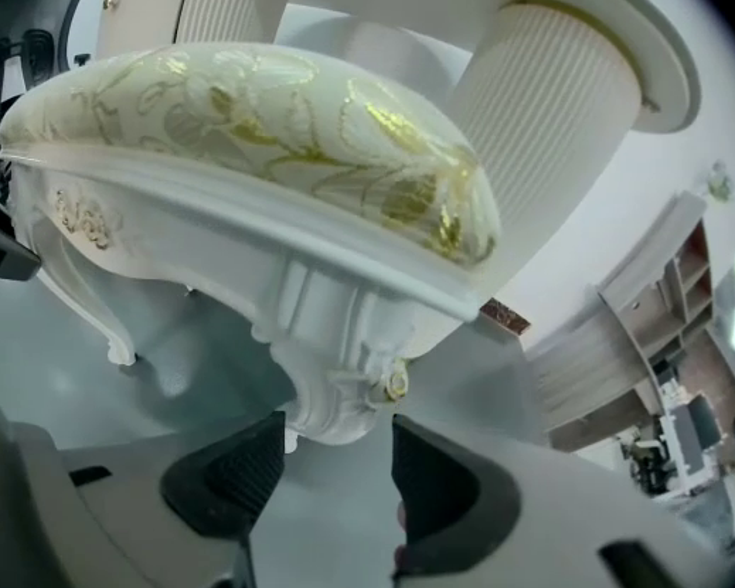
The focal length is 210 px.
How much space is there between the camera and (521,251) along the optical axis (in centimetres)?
17.8

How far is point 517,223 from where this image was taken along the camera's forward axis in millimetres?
169

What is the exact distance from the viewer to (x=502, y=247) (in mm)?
187

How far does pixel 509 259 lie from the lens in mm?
188

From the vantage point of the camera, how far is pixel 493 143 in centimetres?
16.1
